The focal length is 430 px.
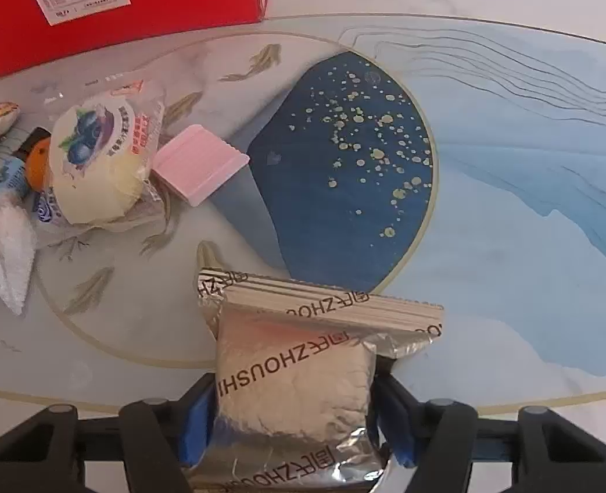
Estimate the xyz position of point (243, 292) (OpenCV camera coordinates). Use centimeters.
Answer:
(-2.0, 1.5, 14.1)

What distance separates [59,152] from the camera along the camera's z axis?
0.642 ft

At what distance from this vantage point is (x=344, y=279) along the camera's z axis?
196mm

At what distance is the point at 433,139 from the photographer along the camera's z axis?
0.775 ft

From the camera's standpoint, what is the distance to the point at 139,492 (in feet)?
0.183

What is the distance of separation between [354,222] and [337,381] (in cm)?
10.3

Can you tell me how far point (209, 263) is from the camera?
20.6cm

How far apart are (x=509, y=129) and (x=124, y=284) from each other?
23.7 cm

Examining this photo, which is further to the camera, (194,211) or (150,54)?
(150,54)

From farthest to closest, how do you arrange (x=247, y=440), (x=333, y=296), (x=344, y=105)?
(x=344, y=105) → (x=333, y=296) → (x=247, y=440)

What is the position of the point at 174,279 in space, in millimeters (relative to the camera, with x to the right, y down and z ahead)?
(-62, 15, 203)

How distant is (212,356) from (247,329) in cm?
5.7

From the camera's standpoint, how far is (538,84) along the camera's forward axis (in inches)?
10.22

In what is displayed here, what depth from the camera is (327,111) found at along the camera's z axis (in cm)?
25.2

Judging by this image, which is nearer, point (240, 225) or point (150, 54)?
point (240, 225)

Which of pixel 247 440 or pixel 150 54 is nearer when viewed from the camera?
pixel 247 440

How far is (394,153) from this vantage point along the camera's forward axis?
23.2cm

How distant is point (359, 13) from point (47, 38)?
26.9 cm

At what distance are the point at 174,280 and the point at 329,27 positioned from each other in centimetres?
22.4

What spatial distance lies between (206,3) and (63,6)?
12.3cm

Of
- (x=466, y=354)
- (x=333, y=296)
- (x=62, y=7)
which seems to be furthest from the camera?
(x=62, y=7)

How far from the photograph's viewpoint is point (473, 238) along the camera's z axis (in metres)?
0.202

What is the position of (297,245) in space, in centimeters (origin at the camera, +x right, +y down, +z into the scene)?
(-0.2, 0.0, 20.7)
